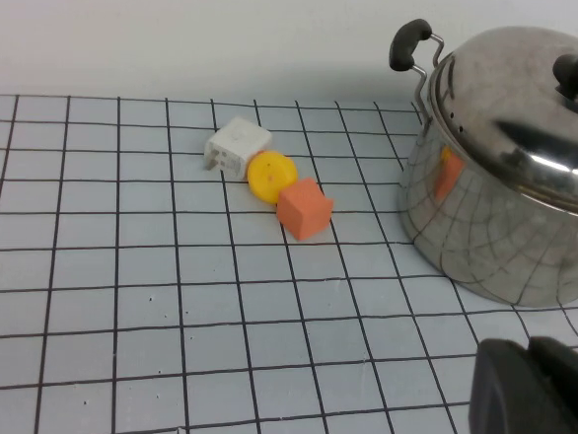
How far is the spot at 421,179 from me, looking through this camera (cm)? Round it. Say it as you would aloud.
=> Fifty-three centimetres
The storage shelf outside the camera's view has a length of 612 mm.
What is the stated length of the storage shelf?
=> 612 mm
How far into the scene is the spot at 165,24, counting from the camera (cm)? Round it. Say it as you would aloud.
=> Sixty-one centimetres
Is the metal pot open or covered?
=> The metal pot is covered.
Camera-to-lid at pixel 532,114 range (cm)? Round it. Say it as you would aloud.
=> Forty-four centimetres
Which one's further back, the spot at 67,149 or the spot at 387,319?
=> The spot at 67,149
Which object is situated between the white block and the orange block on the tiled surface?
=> A yellow round piece
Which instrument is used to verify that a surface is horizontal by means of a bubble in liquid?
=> A spirit level
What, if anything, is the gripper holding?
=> Nothing
